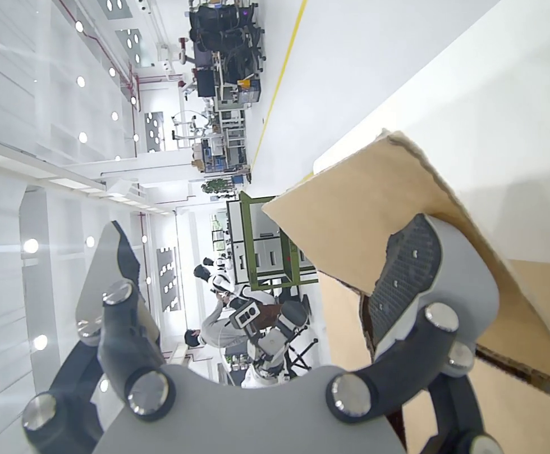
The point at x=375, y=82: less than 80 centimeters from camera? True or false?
False.

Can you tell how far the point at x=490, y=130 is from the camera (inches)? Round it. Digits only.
10

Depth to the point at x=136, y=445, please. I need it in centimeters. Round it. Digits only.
5

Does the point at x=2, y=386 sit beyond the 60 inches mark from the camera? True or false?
True.

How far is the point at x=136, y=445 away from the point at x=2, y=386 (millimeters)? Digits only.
5567

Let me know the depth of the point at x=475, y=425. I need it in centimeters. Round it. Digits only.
7

